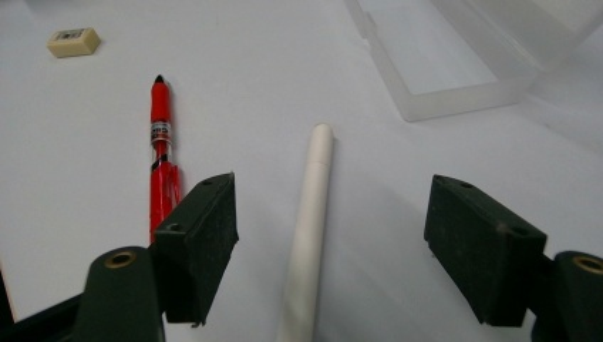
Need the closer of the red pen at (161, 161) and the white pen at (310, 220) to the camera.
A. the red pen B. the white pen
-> B.
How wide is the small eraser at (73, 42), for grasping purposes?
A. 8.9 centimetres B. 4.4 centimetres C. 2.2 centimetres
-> C.
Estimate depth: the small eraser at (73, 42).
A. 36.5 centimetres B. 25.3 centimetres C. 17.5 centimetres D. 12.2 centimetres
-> B.
